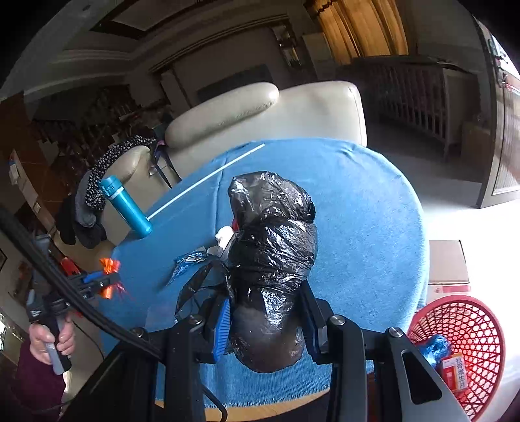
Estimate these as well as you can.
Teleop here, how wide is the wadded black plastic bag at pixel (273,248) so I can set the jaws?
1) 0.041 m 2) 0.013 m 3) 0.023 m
1
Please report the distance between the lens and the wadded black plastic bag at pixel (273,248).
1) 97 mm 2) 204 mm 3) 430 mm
1
